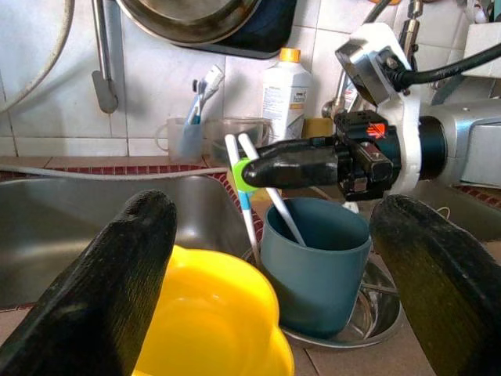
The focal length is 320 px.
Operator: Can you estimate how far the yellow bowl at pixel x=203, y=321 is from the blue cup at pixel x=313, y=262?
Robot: around 3.6 inches
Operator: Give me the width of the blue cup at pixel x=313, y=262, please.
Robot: around 3.0 inches
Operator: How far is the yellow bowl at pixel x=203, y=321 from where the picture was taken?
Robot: around 8.9 inches
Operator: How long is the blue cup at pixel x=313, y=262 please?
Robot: around 4.2 inches
